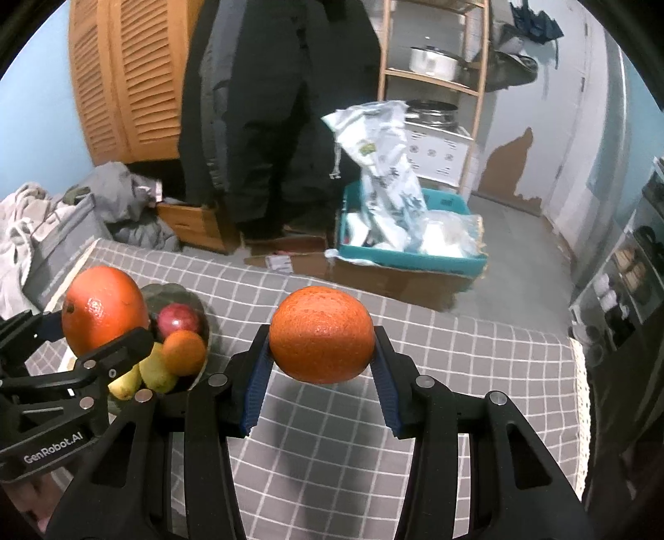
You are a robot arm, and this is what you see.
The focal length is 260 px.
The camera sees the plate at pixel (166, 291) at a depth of 37.8 cm.
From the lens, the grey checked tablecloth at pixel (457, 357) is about 33.6 cm away.
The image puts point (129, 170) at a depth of 78.6 cm.
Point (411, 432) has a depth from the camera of 6.2 cm.
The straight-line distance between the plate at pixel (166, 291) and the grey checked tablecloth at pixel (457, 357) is 48.3 cm.
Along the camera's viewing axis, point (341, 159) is 57.6 cm out.
